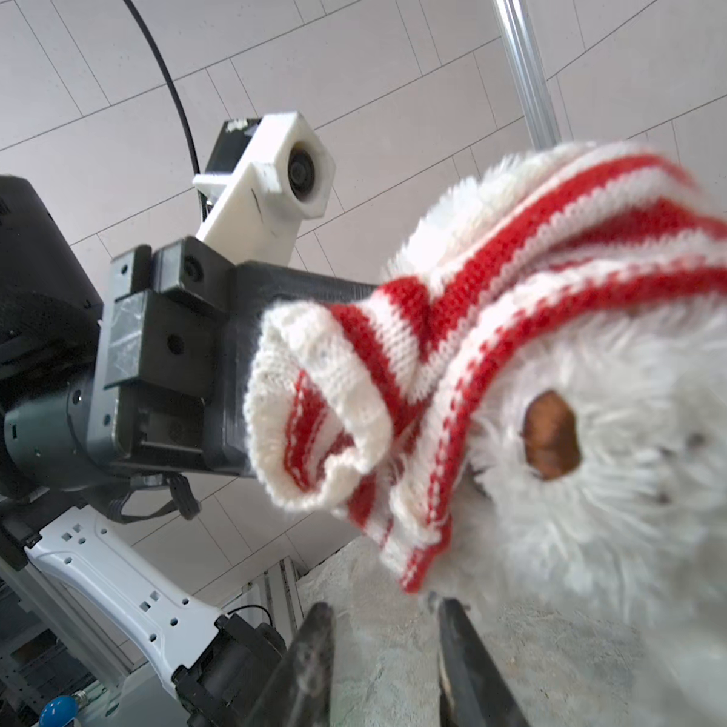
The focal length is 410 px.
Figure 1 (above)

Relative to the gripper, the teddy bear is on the right.
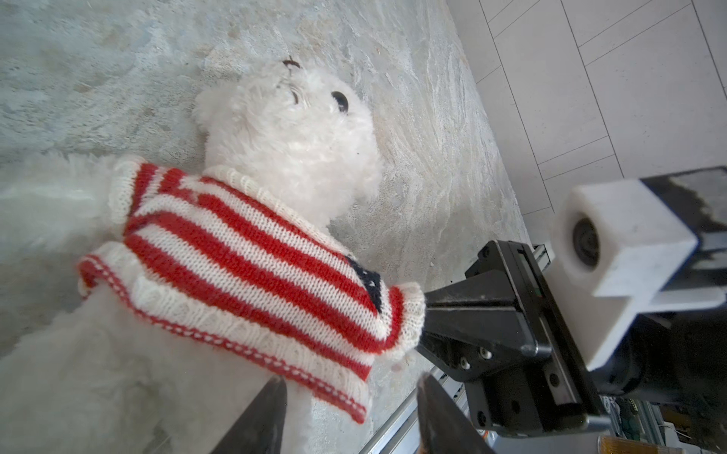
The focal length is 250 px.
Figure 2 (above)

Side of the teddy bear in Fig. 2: left.
